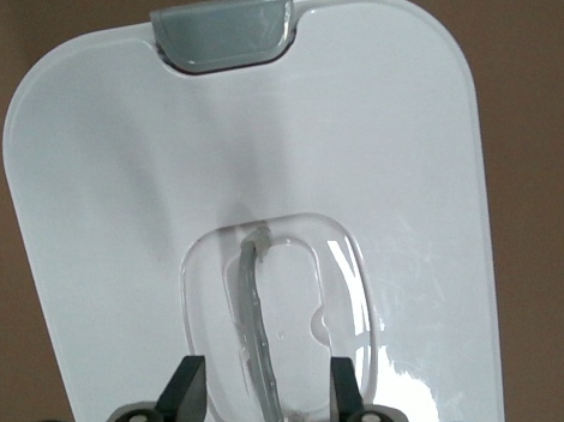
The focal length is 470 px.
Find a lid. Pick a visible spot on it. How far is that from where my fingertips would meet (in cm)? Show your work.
Where the fingertips would meet: pixel (266, 397), depth ≈ 16.4 cm
Lid: pixel (306, 181), depth ≈ 23.2 cm
Forward = object depth − fingertip depth = 23.2 − 16.4 = 6.8 cm
Right of the fingertips ≈ 1.6 cm
Down from the fingertips ≈ -8.2 cm
Total distance = √(forward² + right² + down²) = √(6.8² + 1.6² + (-8.2)²) = 10.8 cm
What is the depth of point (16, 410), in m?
0.398
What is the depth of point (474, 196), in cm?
24.0
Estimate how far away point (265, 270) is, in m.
0.240
